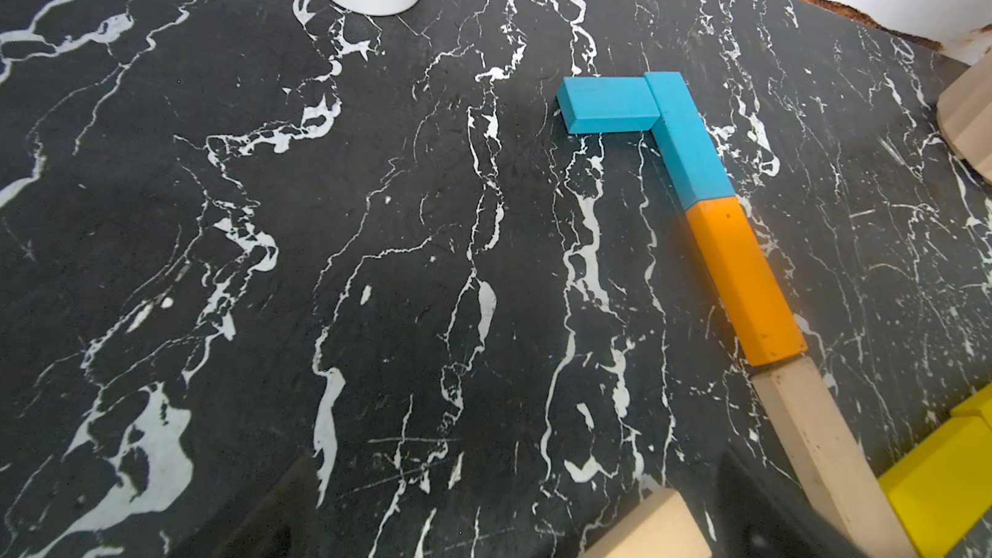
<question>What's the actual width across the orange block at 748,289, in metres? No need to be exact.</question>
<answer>0.03 m</answer>
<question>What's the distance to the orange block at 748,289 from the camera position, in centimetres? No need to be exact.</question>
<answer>22 cm</answer>
